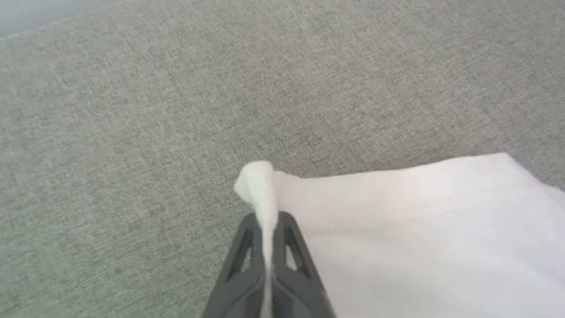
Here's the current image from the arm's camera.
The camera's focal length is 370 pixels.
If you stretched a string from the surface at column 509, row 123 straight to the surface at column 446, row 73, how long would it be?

Approx. 36 mm

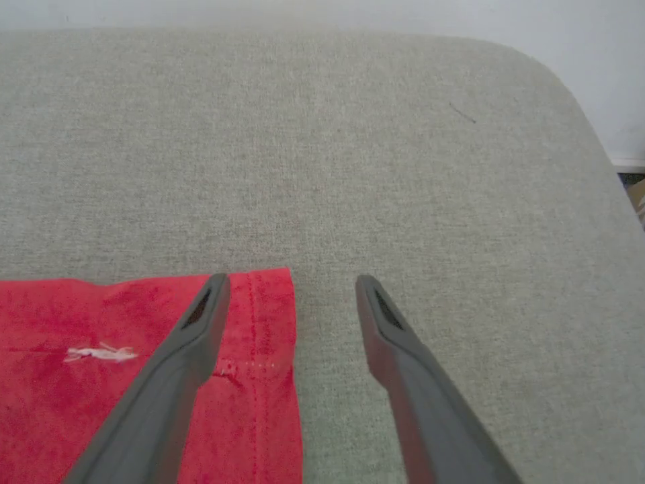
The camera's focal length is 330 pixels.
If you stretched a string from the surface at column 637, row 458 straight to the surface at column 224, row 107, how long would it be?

Approx. 271 mm

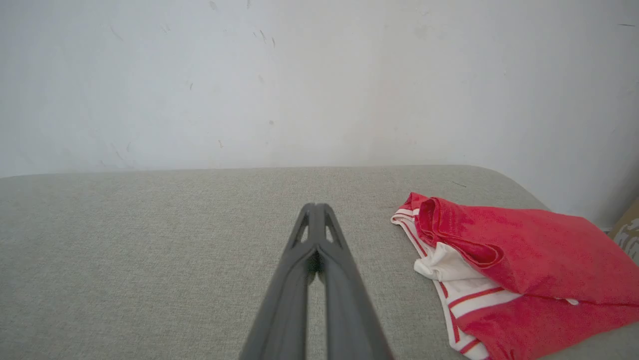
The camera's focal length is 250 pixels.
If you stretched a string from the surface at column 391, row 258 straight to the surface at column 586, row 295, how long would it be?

Approx. 161 mm

